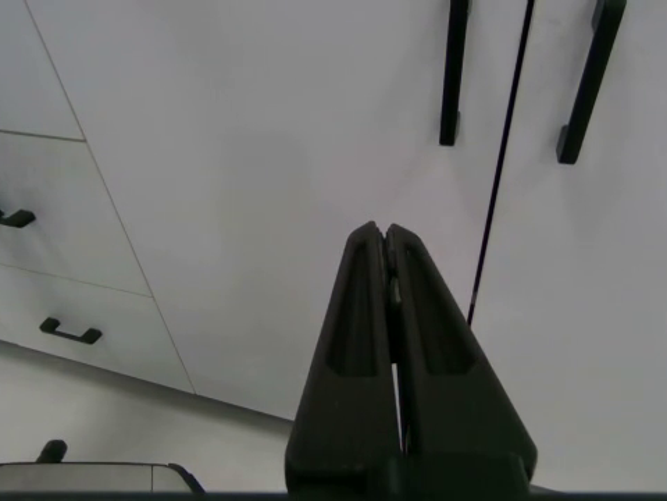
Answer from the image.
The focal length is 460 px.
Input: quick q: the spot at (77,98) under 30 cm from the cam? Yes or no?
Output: No
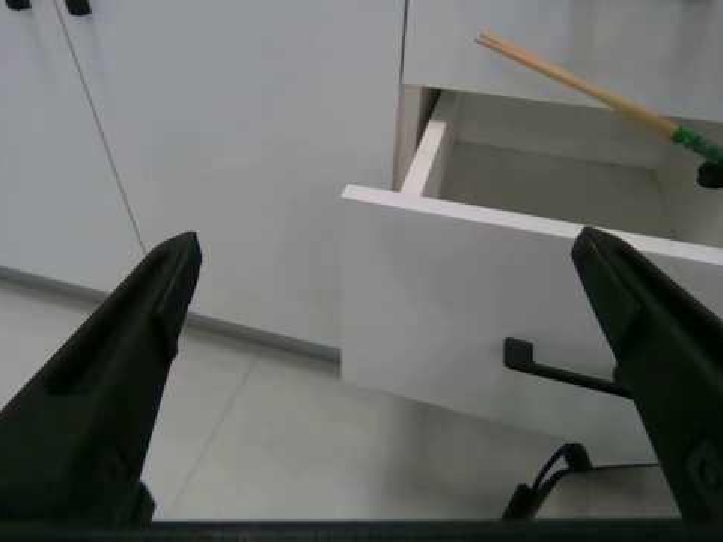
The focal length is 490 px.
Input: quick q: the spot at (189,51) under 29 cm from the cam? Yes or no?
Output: No
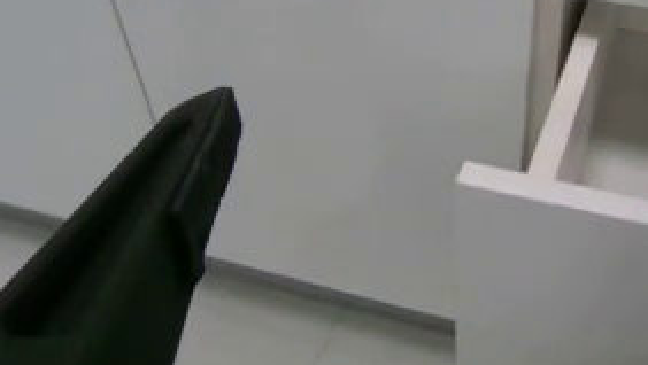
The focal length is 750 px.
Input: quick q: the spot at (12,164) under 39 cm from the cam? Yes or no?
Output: No
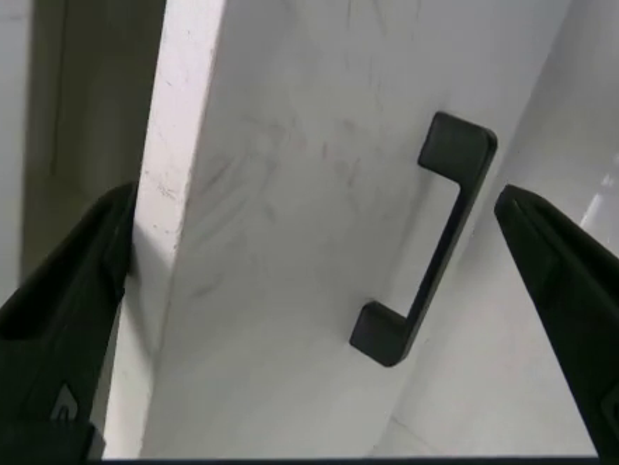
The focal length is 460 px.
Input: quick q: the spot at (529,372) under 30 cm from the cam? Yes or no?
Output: No
